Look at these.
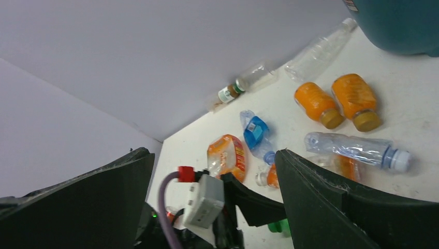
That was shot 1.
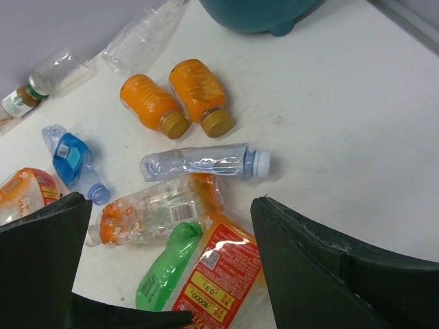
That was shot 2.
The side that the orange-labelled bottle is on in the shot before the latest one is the right.
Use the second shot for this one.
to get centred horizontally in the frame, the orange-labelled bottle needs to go right.
